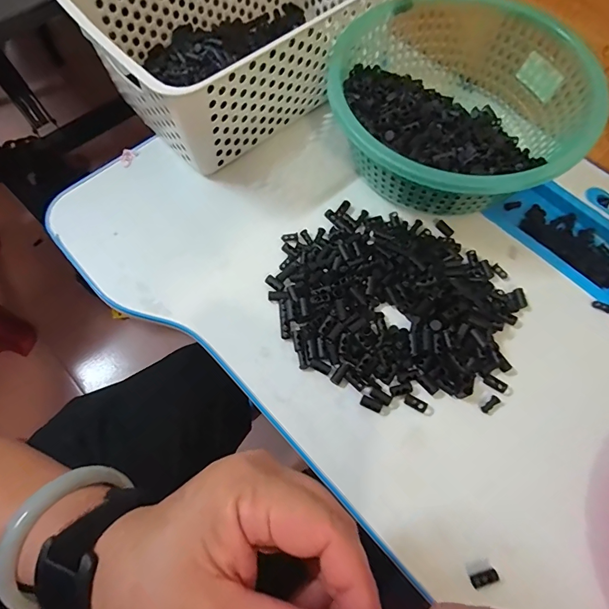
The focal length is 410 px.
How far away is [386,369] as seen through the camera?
34.1 centimetres

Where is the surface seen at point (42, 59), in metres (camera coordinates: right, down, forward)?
(-0.801, -0.748, 1.215)

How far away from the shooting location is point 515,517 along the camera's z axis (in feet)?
1.002

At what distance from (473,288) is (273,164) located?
24.0 centimetres

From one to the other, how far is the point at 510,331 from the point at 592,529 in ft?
0.513

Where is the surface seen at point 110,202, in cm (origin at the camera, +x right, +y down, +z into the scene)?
(-19.9, -10.4, 40.9)

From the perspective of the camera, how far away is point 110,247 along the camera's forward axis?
0.387 m

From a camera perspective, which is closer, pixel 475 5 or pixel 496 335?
pixel 496 335

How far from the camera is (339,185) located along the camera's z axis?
429 mm

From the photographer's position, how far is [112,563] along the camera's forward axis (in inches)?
6.14

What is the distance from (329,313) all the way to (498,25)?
35.7cm

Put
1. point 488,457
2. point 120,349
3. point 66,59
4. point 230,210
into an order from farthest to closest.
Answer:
point 66,59 → point 120,349 → point 230,210 → point 488,457

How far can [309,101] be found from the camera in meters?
0.449

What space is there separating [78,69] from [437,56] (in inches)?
49.97

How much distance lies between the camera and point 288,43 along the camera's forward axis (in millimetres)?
358

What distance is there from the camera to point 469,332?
0.346m

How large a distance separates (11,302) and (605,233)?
125.3cm

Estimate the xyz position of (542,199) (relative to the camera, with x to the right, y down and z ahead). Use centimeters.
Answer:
(25.4, -11.2, 44.2)

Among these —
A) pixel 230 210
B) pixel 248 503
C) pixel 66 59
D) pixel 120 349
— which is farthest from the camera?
pixel 66 59

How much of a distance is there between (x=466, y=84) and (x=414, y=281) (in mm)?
280

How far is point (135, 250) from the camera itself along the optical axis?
0.387 metres

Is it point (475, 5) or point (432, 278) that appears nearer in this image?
point (432, 278)

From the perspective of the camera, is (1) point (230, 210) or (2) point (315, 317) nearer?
(2) point (315, 317)
